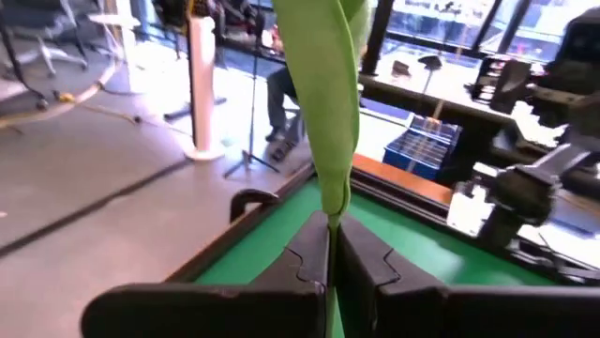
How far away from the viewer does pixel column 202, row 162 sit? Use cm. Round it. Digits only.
236
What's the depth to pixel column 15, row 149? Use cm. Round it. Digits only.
216
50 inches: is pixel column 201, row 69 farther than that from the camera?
Yes.
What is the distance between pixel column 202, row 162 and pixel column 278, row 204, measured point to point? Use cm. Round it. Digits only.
196
